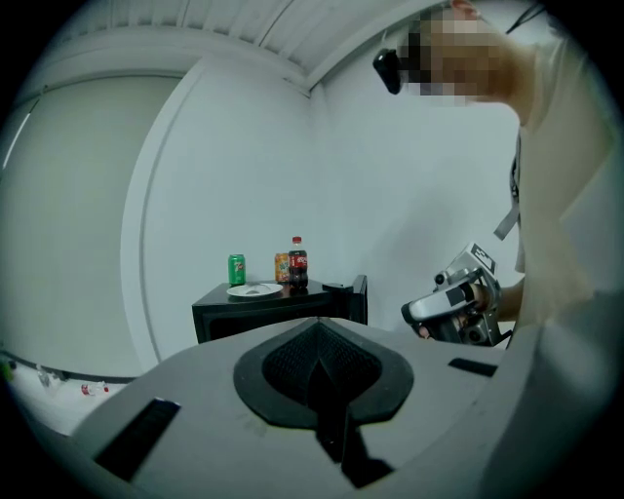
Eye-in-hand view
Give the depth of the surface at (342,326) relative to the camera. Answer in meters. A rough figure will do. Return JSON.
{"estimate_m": 0.09}
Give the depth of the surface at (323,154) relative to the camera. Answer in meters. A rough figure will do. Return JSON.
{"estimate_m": 0.94}
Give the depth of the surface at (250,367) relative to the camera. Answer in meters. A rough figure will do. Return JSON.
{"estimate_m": 0.05}
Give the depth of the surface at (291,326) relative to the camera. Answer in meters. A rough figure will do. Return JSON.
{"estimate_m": 0.10}
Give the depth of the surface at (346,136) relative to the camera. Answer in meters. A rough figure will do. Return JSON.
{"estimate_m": 0.82}
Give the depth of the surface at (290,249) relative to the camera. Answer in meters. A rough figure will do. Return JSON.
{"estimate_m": 0.80}
